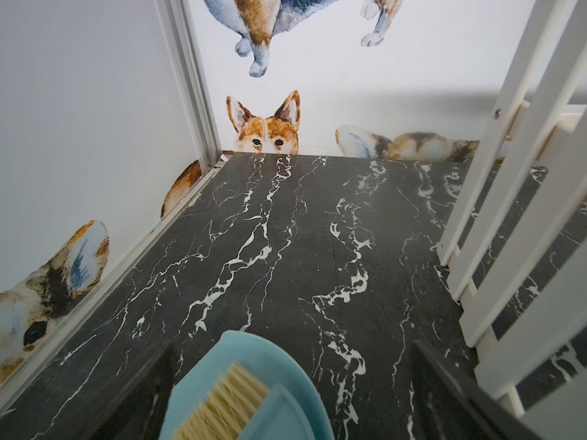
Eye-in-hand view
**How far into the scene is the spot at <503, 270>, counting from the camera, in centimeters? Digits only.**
16.1

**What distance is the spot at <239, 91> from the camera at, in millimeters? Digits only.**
438

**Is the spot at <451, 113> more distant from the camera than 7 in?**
Yes

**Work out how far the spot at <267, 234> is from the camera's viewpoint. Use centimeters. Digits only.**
30.3

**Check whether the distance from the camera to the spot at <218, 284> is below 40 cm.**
Yes

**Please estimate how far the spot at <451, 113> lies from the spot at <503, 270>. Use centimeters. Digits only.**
32.2

